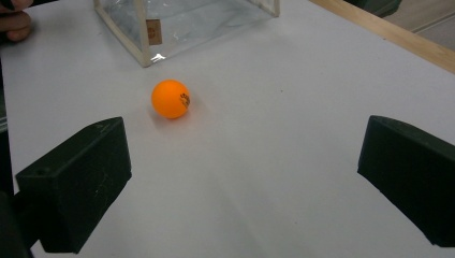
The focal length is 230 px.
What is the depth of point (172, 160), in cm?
22.4
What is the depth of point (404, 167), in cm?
7.2
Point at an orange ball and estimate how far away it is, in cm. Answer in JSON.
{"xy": [170, 94], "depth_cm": 23.2}
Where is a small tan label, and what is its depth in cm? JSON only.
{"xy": [153, 24], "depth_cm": 28.4}
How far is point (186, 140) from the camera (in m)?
0.24
